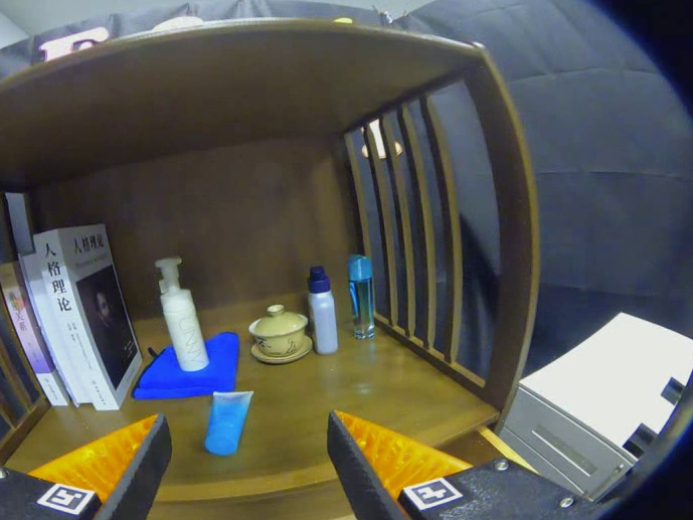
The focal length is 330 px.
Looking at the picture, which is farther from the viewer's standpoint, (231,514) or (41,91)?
(231,514)

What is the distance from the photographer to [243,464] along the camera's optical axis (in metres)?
0.233

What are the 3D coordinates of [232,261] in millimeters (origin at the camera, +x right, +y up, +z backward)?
(-178, -1, -496)

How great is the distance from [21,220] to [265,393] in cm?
45.3

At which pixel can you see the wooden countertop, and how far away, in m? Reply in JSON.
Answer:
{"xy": [296, 408], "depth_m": 0.328}

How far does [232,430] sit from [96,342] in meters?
0.200

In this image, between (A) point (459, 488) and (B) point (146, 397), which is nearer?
(A) point (459, 488)

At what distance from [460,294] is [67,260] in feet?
1.423

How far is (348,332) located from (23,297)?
48.3 cm

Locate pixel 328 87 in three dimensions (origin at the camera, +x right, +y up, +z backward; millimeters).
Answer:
(-3, 193, -283)

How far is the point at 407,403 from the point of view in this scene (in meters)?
0.326

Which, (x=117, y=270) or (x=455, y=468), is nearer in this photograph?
(x=455, y=468)

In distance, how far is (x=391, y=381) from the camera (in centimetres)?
37.6

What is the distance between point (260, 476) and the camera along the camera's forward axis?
219 millimetres

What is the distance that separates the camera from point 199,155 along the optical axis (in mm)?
447

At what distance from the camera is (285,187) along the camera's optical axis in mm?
514

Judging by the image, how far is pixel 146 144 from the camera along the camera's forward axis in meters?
0.332

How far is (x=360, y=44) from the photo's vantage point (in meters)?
0.196
